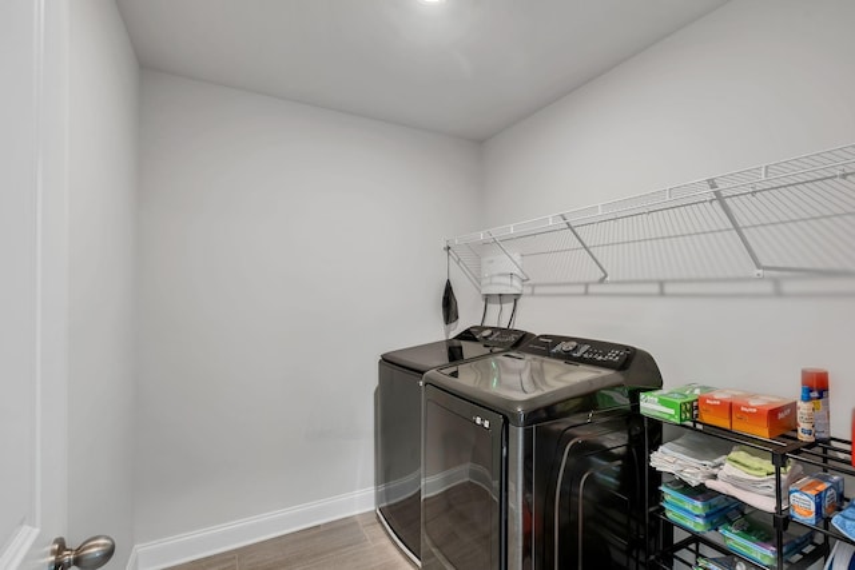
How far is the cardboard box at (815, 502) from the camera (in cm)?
109.7
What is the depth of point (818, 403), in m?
1.200
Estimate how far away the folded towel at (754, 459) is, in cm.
123.5
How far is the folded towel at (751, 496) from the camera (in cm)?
118.6
